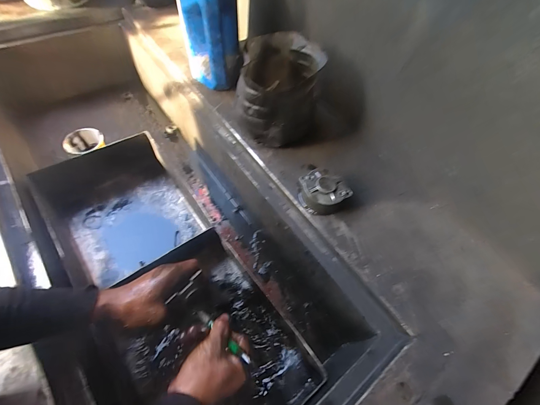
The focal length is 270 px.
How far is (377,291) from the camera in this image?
44.7 cm

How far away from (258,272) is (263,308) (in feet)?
0.291

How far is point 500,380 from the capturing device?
0.390 metres

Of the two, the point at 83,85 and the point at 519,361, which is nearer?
the point at 519,361

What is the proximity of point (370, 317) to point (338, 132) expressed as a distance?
1.204ft

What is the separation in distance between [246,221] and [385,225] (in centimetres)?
34.6

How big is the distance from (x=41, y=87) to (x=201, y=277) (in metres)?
0.838

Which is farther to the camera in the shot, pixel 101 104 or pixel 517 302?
pixel 101 104

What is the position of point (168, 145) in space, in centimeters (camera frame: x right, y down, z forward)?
(-31.3, -17.7, 83.3)

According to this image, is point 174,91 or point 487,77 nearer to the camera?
point 487,77

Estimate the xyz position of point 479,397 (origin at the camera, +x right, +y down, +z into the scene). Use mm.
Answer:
(293, 272, 376)

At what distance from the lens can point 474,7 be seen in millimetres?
359

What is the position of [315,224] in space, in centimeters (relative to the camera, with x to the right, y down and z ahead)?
(8.5, 4.2, 50.7)

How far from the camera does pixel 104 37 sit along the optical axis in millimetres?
835

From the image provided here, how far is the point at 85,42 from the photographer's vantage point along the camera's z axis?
0.810 m

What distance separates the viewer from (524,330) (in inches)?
16.86

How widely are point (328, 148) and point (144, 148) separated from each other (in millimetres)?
462

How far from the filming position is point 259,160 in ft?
1.854

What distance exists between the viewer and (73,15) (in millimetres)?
770

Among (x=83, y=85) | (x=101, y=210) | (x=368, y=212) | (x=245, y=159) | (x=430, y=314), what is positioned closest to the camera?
(x=430, y=314)

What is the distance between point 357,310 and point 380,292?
0.050 meters

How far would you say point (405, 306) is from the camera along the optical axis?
1.434 feet

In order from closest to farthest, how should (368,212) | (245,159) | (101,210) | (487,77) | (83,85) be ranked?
(487,77) → (368,212) → (245,159) → (101,210) → (83,85)
